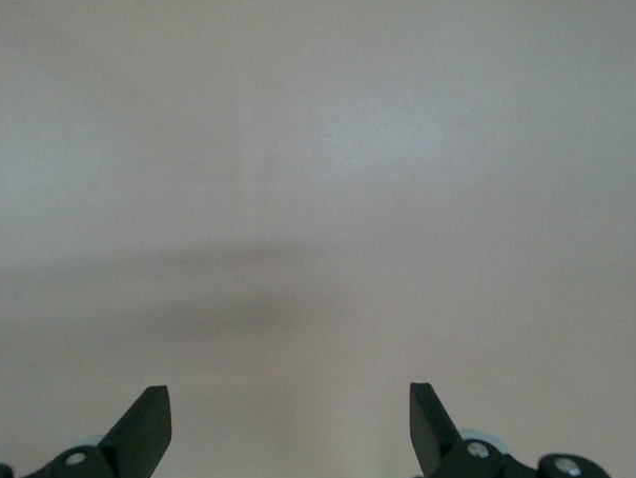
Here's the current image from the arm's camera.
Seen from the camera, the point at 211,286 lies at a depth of 0.618 m.
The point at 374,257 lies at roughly 0.612 m from the camera.
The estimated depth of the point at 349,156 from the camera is 0.591 m.
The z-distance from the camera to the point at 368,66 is 0.573 m.
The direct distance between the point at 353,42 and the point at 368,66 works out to 0.039 m.
